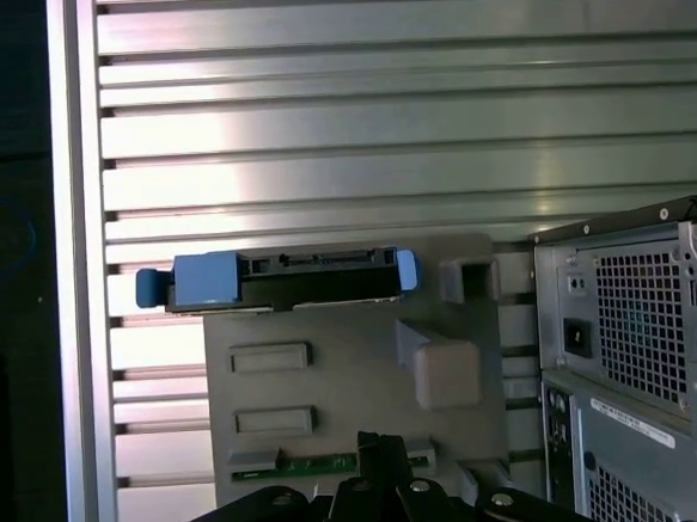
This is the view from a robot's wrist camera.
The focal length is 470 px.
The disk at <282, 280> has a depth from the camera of 20.0 centimetres.
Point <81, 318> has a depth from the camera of 35.4 centimetres.
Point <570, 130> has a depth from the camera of 36.3 centimetres.
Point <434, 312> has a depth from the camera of 34.9 centimetres.
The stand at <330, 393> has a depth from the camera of 34.4 centimetres.
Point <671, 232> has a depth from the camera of 21.3 centimetres.
